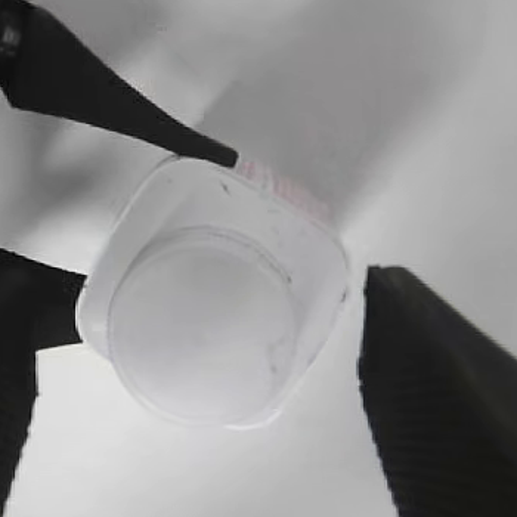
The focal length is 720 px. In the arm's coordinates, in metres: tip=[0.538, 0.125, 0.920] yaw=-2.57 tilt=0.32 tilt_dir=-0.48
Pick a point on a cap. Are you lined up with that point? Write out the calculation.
Cap: pixel (201, 322)
Going straight down, the gripper lands at: (219, 276)
Offset right in the picture ≈ -0.004 m
Offset up in the picture ≈ -0.009 m
Picture right, in the arm's axes = (cos(yaw), sin(yaw)) = (cos(-2.57), sin(-2.57)) = (-0.841, -0.541)
Picture up, in the arm's axes = (-sin(yaw), cos(yaw)) = (0.541, -0.841)
Move = offset right × picture right + offset up × picture up = -0.004 × (-0.841, -0.541) + (-0.009) × (0.541, -0.841) = (-0.002, 0.010) m
Target = tip + move = (0.538, 0.125) + (-0.002, 0.010) = (0.536, 0.135) m
Length of the move = √((-0.002)² + 0.010²) = 0.010 m
Lined up (within 0.02 m)? 0.010 < 0.02, so yes
